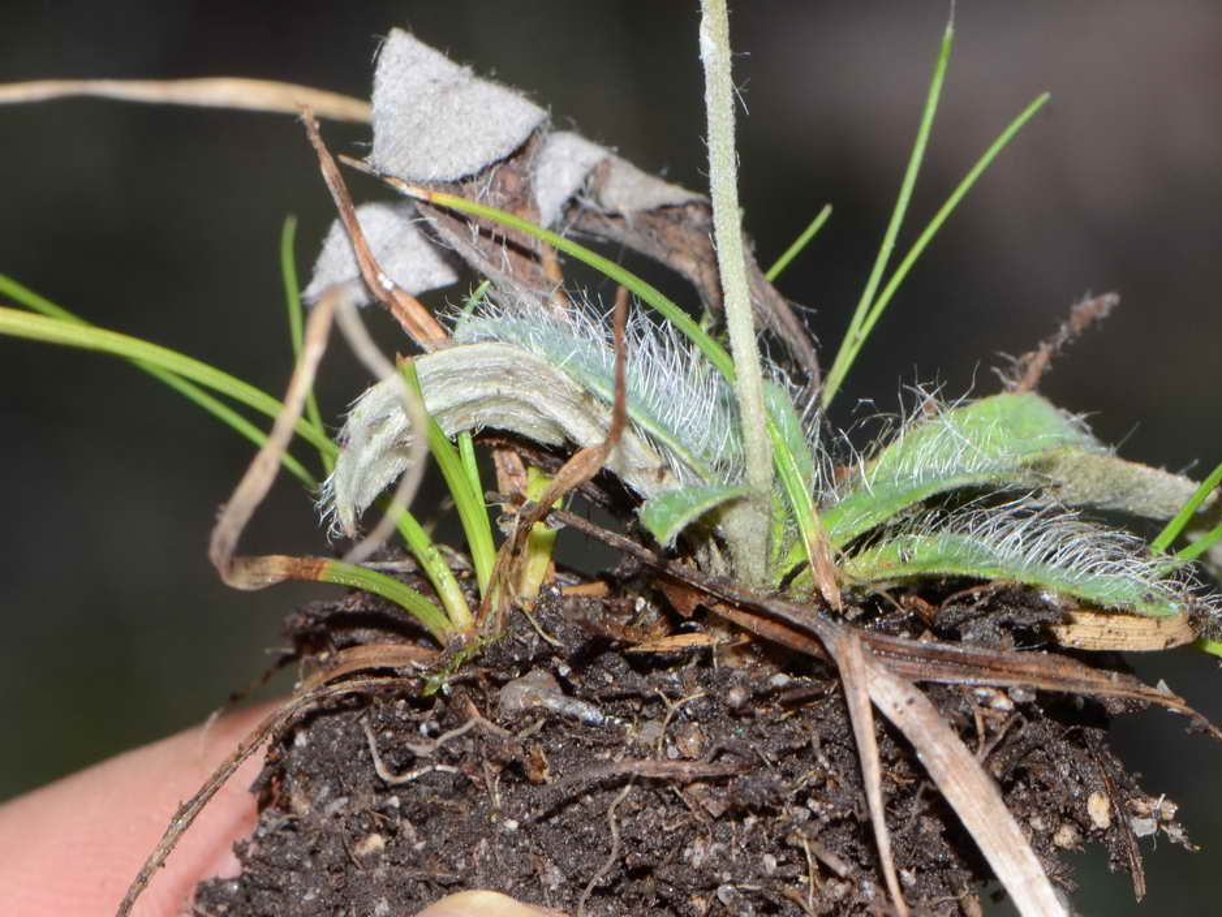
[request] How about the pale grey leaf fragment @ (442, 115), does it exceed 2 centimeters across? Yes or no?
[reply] No
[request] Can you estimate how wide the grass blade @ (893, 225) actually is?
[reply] 0.1 centimeters
